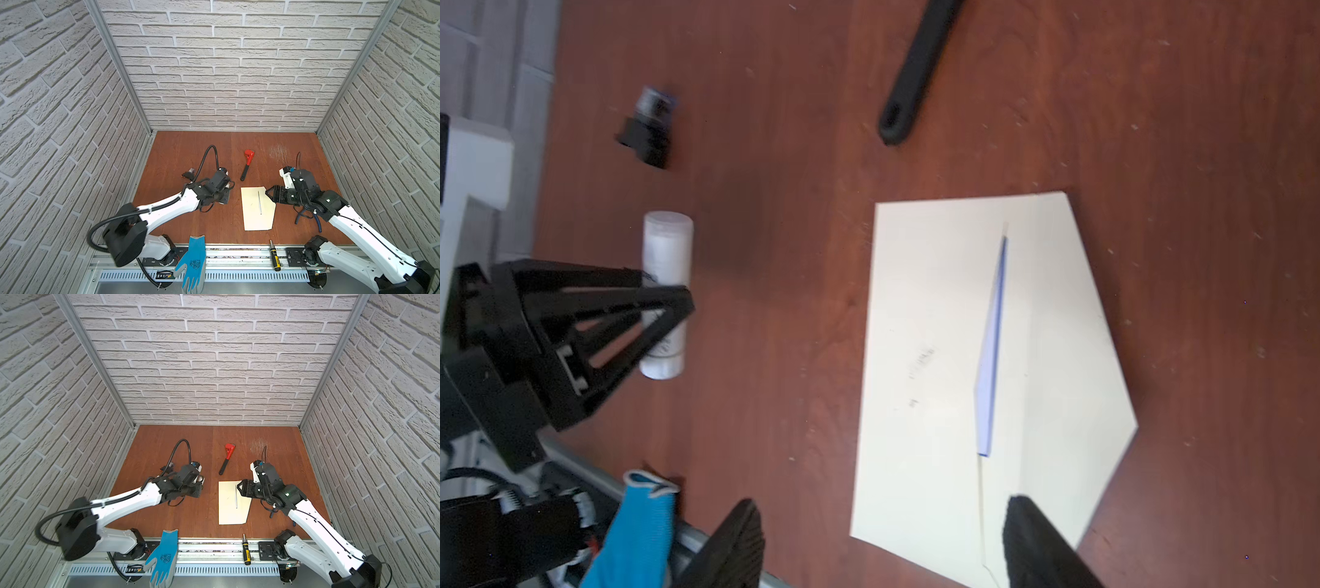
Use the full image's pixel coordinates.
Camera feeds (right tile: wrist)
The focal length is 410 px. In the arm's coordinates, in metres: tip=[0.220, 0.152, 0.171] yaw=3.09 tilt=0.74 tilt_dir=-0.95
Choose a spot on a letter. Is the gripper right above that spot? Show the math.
Letter: at (990, 358)
Where the gripper would land: (1019, 399)
Gap right in the image ≈ -0.016 m
Gap up in the image ≈ 0.022 m
Image right, in the arm's axes = (cos(yaw), sin(yaw)) = (cos(3.09), sin(3.09)) = (-0.999, 0.052)
Image up, in the arm's axes = (-sin(yaw), cos(yaw)) = (-0.052, -0.999)
Move = gap right · image right + gap up · image up = -0.016 · (-0.999, 0.052) + 0.022 · (-0.052, -0.999) = (0.015, -0.023) m
Goal = tip + move = (0.220, 0.152) + (0.015, -0.023) = (0.235, 0.129) m
Length of the move = √(0.015² + (-0.023)²) = 0.027 m
Lined up (within 0.02 m)? 0.027 ≥ 0.02, so no
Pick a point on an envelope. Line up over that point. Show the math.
Envelope: at (929, 322)
Where the gripper would land: (1019, 399)
Gap right in the image ≈ -0.057 m
Gap up in the image ≈ 0.043 m
Image right, in the arm's axes = (cos(yaw), sin(yaw)) = (cos(3.09), sin(3.09)) = (-0.999, 0.052)
Image up, in the arm's axes = (-sin(yaw), cos(yaw)) = (-0.052, -0.999)
Move = gap right · image right + gap up · image up = -0.057 · (-0.999, 0.052) + 0.043 · (-0.052, -0.999) = (0.055, -0.046) m
Goal = tip + move = (0.220, 0.152) + (0.055, -0.046) = (0.275, 0.106) m
Length of the move = √(0.055² + (-0.046)²) = 0.072 m
Lined up already (within 0.02 m)? 0.072 ≥ 0.02, so no
